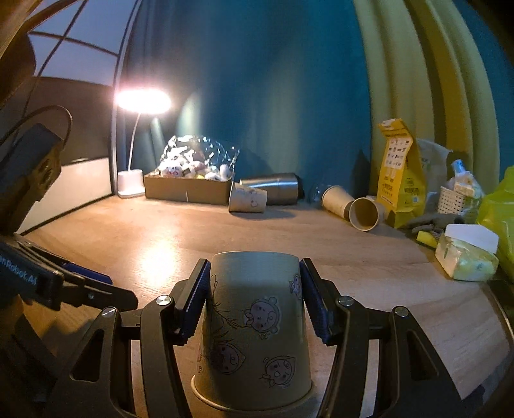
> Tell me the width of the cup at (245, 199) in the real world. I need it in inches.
2.3 inches.
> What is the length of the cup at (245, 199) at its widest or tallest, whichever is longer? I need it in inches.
3.4 inches.
